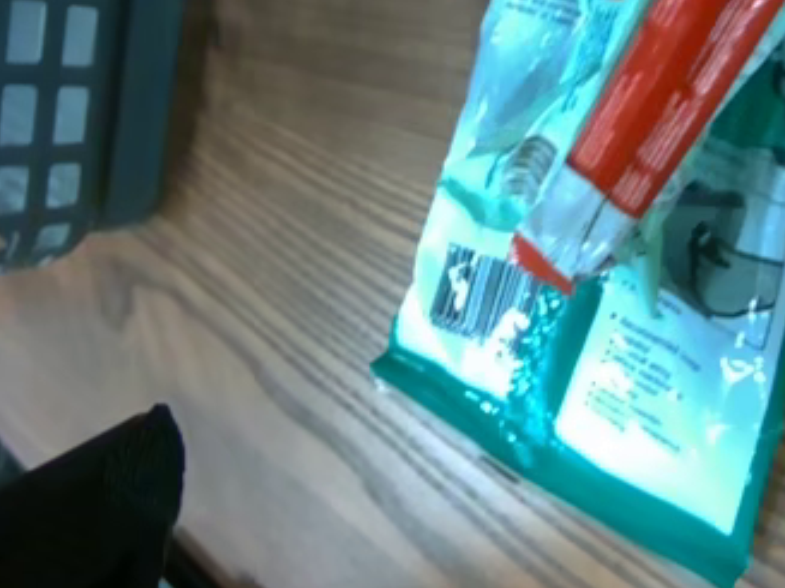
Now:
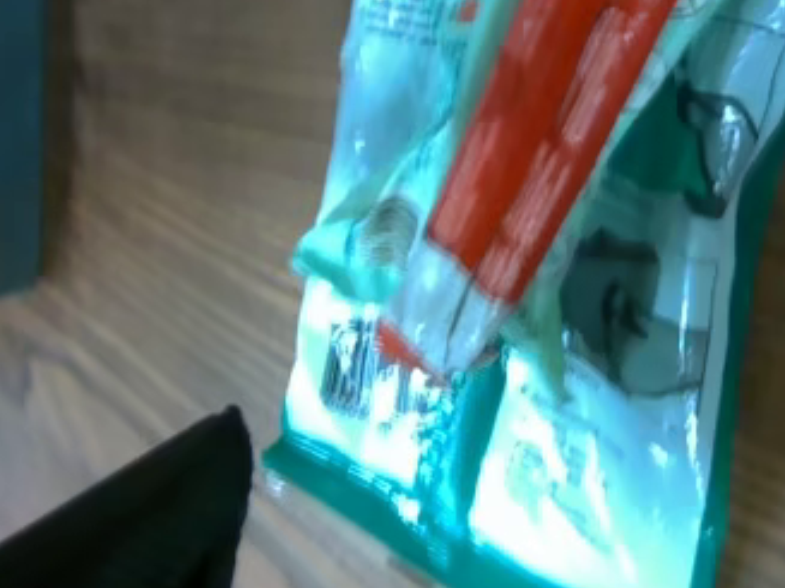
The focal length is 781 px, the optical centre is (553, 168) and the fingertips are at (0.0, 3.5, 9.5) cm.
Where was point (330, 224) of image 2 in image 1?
[472, 158]
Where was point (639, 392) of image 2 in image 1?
[718, 313]
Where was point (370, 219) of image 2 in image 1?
[514, 153]
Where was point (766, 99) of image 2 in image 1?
out of view
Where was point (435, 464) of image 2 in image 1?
[528, 377]
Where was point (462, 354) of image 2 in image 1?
[589, 260]
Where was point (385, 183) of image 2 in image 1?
[532, 123]
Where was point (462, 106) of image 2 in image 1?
[608, 62]
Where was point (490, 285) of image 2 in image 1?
[621, 203]
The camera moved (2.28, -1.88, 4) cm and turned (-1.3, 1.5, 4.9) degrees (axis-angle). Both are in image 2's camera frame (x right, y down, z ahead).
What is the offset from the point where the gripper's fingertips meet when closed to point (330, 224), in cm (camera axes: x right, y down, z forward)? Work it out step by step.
Match in image 1: (472, 158)
Lens distortion: small
Without the rotation = (472, 158) rotated by (1.3, -1.5, -4.9) degrees = (450, 148)
Shift in x = 450 − 330 = 120 px
Pixels from centre = 450 − 553 = -103 px
Depth = (focal length × move right − pixels from centre × move ahead) ÷ shift = (781 × 2.28 − (-103) × 4) ÷ 120 = (1780.68 − (-412)) ÷ 120 = 2192.68 ÷ 120 = 18.3 cm
Right of the camera = (x − centre x) × depth ÷ focal length = (330 − 553) × 18.3 ÷ 781 = -5.2 cm
Down from the camera = (y − centre y) × depth ÷ focal length = (224 − 168) × 18.3 ÷ 781 = 1.3 cm
From the fingertips = (right, down, depth) − fingertips = (-5.2, 1.3, 18.3) − (0.0, 3.5, 9.5) = (-5.2, -2.2, 8.8) cm
Between the fingers? no
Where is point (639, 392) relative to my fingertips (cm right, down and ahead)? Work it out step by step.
Match in image 1: (718, 313)
Lens distortion: small
Without the rotation = (718, 313) rotated by (1.3, -1.5, -4.9) degrees = (707, 280)
Shift in y = 280 − 392 = -112 px
Pixels from centre = 280 − 168 = 112 px
Depth = (focal length × move down − pixels from centre × move ahead) ÷ shift = (781 × (-1.88) − 112 × 4) ÷ (-112) = (-1468.28 − 448) ÷ (-112) = -1916.28 ÷ (-112) = 17.1 cm
Right of the camera = (x − centre x) × depth ÷ focal length = (639 − 553) × 17.1 ÷ 781 = 1.9 cm
Down from the camera = (y − centre y) × depth ÷ focal length = (392 − 168) × 17.1 ÷ 781 = 4.9 cm
From the fingertips = (right, down, depth) − fingertips = (1.9, 4.9, 17.1) − (0.0, 3.5, 9.5) = (1.9, 1.4, 7.6) cm
Between the fingers? no
